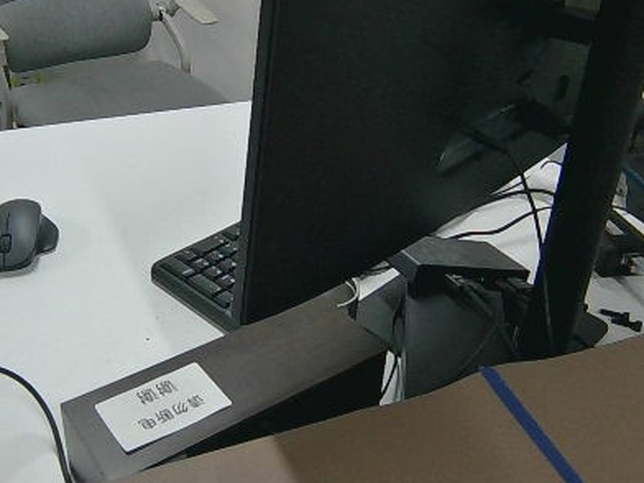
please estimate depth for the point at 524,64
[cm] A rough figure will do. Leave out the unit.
57
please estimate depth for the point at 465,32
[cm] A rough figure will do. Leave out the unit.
48
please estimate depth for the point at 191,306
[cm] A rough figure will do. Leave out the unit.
70
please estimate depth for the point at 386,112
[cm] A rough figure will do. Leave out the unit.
47
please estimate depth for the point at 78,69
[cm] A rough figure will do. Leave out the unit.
199
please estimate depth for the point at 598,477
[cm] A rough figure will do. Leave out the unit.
45
